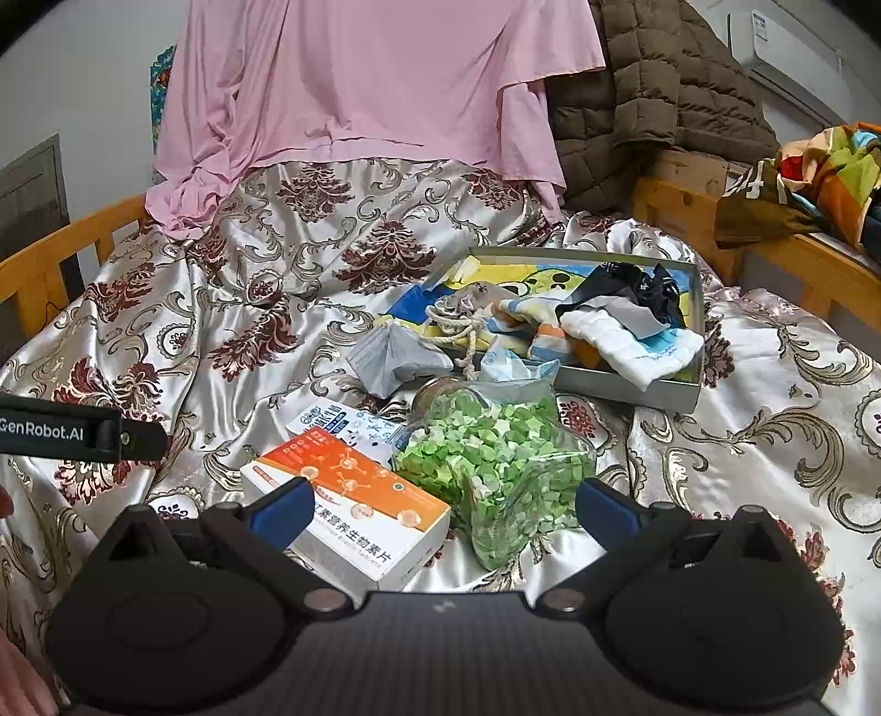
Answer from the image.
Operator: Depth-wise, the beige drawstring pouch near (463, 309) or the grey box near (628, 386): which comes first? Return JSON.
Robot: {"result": "grey box"}
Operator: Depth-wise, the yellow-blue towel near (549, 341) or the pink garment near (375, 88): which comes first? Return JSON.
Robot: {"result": "yellow-blue towel"}
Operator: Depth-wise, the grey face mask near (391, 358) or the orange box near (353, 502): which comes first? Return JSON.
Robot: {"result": "orange box"}
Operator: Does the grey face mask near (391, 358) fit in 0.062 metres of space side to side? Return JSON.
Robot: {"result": false}
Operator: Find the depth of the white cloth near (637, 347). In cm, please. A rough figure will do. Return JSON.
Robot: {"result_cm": 34}
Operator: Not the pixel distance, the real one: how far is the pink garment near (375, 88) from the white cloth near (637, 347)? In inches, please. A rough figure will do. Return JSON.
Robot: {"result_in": 40}
